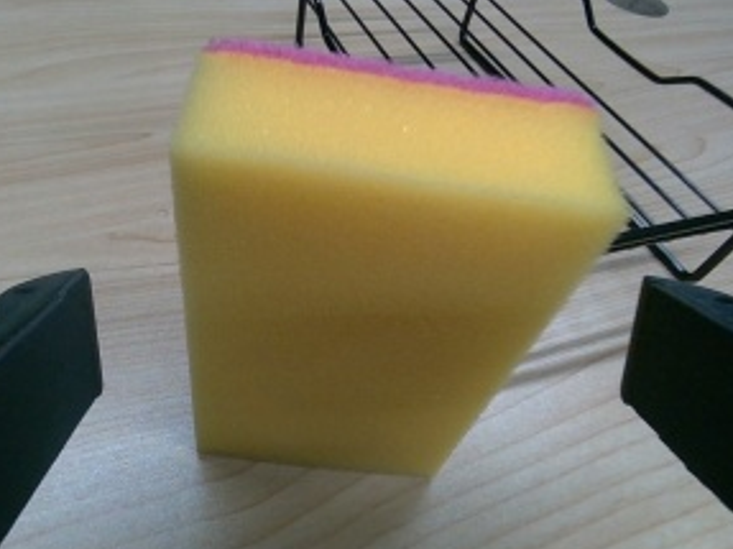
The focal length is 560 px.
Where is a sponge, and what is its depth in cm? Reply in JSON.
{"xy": [404, 210], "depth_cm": 8.5}
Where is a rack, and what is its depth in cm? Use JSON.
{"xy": [468, 26], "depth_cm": 33.8}
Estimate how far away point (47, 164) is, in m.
0.227
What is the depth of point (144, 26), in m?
0.305
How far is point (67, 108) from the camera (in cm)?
25.1
